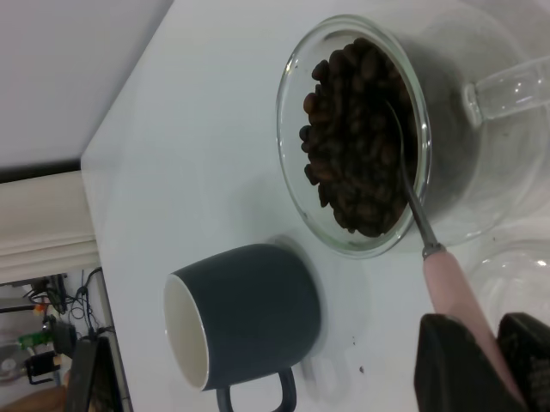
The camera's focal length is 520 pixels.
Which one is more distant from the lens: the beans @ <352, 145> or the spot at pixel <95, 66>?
The spot at pixel <95, 66> is further away.

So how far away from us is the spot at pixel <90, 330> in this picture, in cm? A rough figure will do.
Somewhere near 142 centimeters.

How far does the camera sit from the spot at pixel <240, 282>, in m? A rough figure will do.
Maybe 0.34 meters.

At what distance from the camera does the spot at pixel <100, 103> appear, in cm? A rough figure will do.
The depth is 69 centimeters.

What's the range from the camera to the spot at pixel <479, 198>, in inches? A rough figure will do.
Approximately 9 inches.

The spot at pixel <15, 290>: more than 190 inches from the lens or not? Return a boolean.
False

